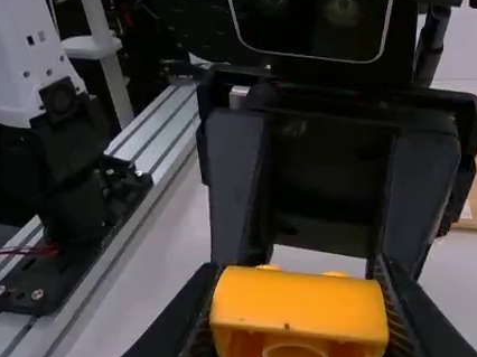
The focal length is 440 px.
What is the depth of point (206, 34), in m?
0.224
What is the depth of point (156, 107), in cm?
72.5
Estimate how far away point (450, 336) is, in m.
0.061
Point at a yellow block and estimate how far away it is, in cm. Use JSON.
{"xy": [289, 330], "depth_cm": 7.3}
